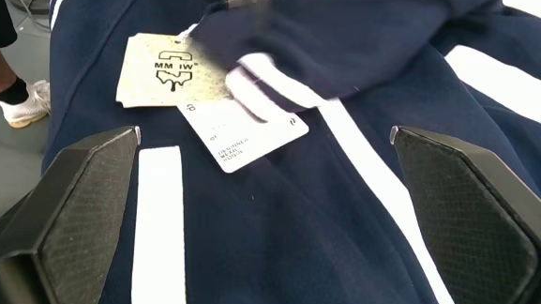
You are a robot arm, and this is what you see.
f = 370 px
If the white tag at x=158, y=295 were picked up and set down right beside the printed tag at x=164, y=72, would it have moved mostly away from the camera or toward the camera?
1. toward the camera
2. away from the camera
2
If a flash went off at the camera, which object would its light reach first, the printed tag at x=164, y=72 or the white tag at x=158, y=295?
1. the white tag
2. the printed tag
1
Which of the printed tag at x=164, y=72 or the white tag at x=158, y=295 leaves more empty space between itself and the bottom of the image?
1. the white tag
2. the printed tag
2
